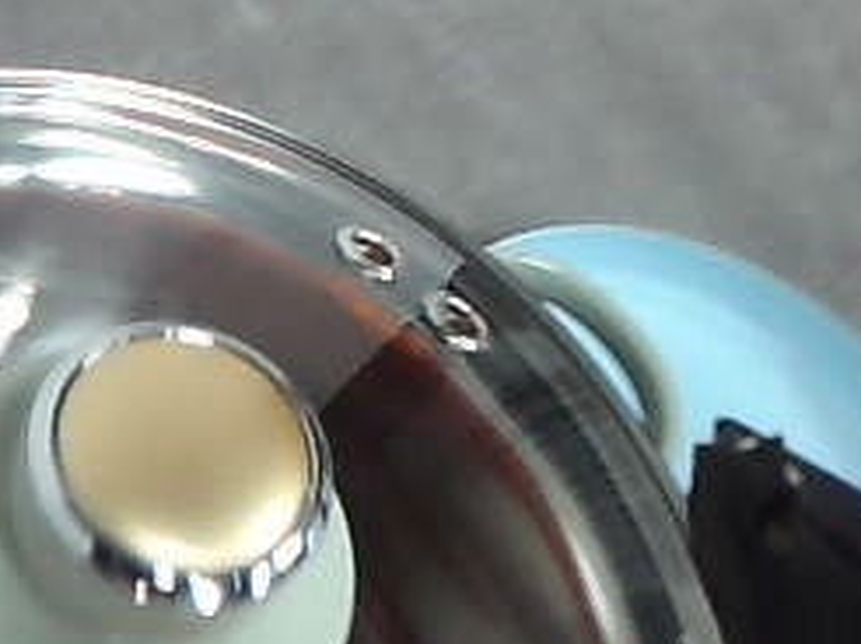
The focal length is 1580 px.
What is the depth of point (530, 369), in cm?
33.7
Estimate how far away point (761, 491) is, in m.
0.12
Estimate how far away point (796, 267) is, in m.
0.59
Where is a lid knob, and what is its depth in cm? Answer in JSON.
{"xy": [180, 463], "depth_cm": 22.9}
